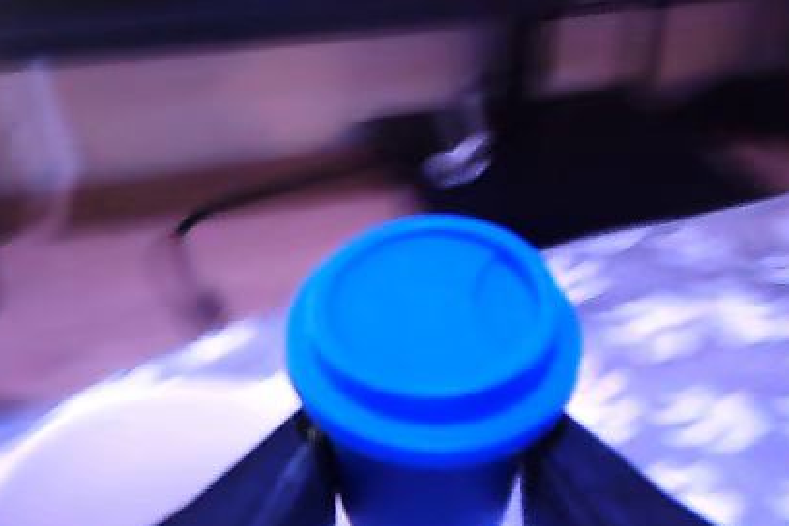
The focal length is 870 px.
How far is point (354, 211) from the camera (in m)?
0.454
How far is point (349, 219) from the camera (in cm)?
44.8
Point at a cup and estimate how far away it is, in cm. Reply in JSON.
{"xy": [436, 331], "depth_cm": 10.2}
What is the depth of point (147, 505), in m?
0.219
